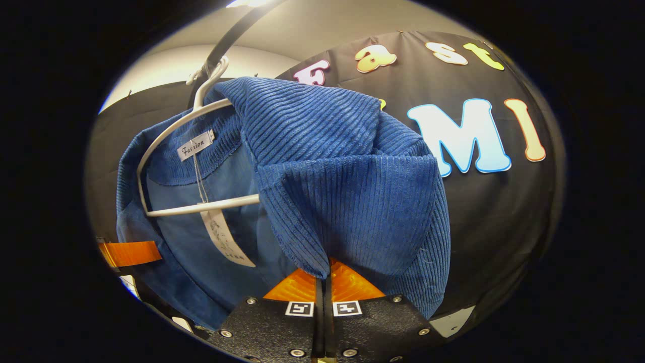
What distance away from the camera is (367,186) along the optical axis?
3.68 inches

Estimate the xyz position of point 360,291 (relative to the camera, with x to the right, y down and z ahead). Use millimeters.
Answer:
(23, 74, 78)

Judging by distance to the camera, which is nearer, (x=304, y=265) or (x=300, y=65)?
(x=304, y=265)

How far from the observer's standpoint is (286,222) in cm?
9.1

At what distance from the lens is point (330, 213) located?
10.2 centimetres

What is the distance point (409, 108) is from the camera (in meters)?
0.586

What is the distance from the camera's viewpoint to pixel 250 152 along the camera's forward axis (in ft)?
0.299

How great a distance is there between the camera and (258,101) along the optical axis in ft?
0.279

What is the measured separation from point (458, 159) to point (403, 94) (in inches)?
16.46

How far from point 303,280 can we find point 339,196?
0.233ft

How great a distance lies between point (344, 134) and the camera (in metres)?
0.095

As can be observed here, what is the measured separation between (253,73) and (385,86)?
4.282 ft

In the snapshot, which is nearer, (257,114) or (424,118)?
(257,114)

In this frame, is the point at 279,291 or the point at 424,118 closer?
the point at 279,291

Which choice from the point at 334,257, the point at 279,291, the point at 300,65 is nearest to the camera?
the point at 279,291

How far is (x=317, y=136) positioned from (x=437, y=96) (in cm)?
76.0

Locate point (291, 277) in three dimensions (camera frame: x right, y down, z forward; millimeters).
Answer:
(-23, 74, 97)

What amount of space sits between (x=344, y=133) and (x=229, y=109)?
0.109 m

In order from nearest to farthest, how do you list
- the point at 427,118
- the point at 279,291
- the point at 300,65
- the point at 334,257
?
the point at 279,291, the point at 334,257, the point at 427,118, the point at 300,65

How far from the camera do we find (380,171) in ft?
0.291

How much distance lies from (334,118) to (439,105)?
719mm

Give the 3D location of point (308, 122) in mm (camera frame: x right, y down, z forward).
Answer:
(-10, -44, 93)

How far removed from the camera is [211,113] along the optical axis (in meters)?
0.113
